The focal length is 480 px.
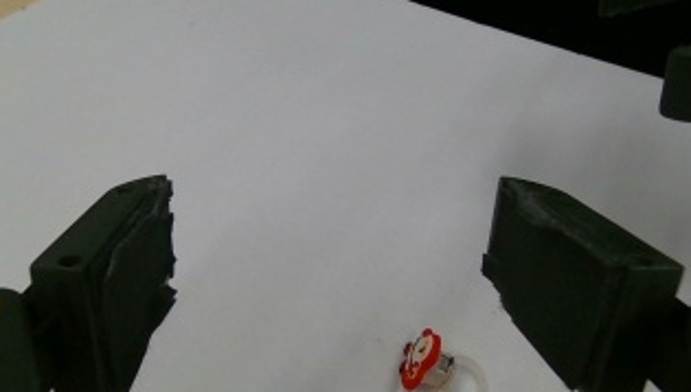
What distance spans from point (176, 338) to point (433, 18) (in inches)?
12.56

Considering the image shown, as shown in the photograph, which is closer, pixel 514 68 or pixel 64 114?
pixel 64 114

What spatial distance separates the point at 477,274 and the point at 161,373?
0.493 ft

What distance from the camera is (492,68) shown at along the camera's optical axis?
13.95 inches

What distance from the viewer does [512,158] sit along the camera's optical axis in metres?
0.293

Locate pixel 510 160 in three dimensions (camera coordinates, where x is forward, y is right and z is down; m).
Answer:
(0.292, 0.096, -0.021)

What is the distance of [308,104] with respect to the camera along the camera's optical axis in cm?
30.9

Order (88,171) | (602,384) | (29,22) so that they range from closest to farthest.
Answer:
(602,384)
(88,171)
(29,22)

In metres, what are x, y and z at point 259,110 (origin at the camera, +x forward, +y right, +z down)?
(0.301, -0.055, -0.054)

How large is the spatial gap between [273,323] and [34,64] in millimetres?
257

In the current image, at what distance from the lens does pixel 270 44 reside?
13.79 inches

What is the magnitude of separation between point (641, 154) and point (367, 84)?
17.4 centimetres

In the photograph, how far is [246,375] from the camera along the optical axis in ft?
0.623

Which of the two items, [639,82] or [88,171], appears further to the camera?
[639,82]

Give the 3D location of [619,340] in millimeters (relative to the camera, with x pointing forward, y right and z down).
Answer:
(68, 37, 20)

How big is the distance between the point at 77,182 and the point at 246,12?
205mm

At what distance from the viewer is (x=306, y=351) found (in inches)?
7.87

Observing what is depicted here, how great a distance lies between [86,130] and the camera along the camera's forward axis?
0.274 metres

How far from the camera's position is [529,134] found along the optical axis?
0.308m

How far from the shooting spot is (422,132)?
11.85 inches

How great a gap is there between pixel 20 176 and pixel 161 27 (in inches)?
6.50

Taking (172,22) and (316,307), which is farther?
(172,22)

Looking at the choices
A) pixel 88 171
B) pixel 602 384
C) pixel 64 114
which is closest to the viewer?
pixel 602 384
